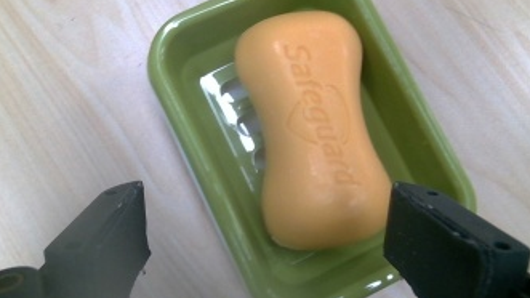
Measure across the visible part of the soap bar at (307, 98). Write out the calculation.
Real span ≈ 8.9 cm
Opposite edges: (292, 14), (335, 245)
Apparent span = √((335 - 292)² + (245 - 14)²) = 235 px
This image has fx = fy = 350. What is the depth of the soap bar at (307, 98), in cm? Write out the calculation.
Depth = focal length · real span / apparent span = 350 · 8.9 / 235 = 13.3 cm
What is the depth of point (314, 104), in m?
0.126
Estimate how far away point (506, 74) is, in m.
0.172
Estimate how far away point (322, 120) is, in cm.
12.5
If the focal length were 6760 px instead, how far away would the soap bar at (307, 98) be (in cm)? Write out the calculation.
Depth = focal length · real span / apparent span = 6760 · 8.9 / 235 = 256.0 cm
